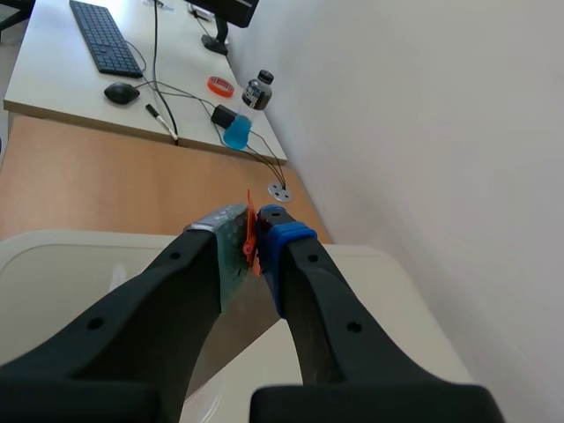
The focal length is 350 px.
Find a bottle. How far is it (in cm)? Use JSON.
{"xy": [257, 94], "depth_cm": 86.1}
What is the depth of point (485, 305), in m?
0.584
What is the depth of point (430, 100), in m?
0.697
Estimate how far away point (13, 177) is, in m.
0.582
